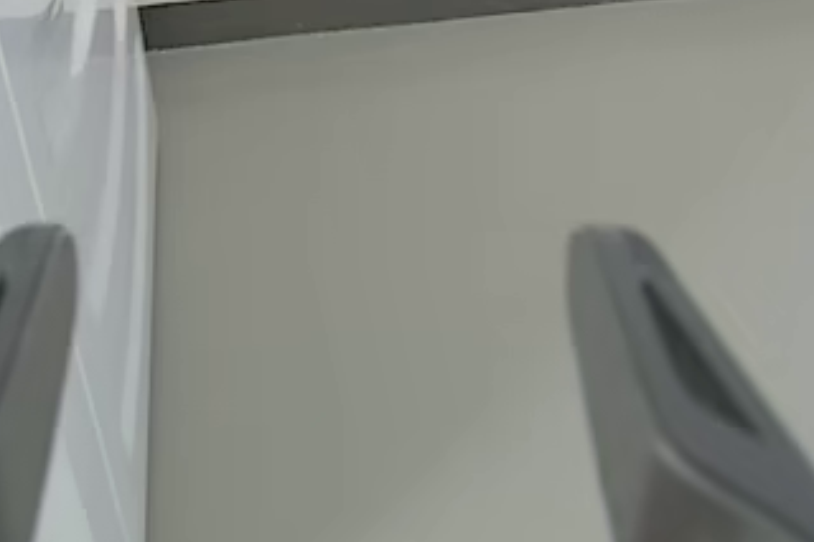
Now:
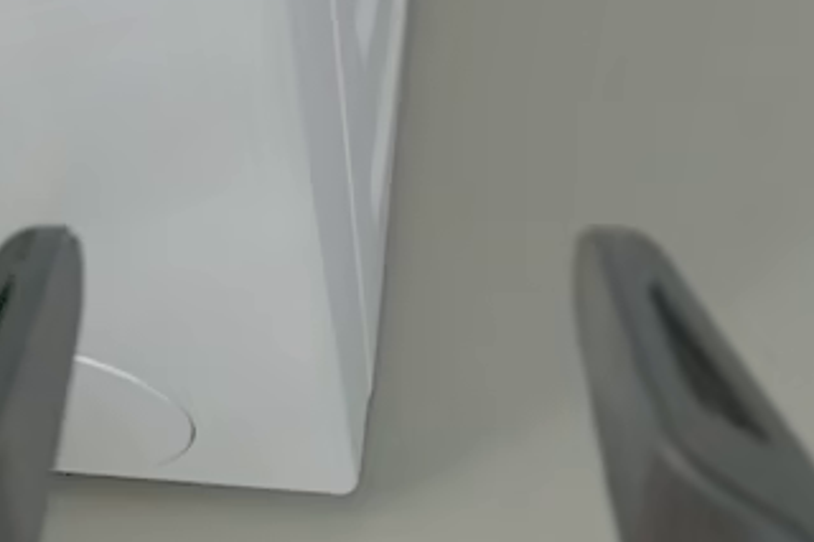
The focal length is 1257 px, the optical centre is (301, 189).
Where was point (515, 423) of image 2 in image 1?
out of view
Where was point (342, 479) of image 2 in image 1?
out of view
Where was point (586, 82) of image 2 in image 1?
[304, 329]
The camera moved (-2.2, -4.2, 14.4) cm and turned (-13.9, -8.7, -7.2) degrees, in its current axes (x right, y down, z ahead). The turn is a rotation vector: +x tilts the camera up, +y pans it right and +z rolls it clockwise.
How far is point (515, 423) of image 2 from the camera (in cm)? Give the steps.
Match in image 1: out of view, so can't triangulate
Depth by eye ≈ 53.7 cm
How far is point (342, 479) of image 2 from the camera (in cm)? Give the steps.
Match in image 1: out of view, so can't triangulate
Depth by eye ≈ 48.4 cm
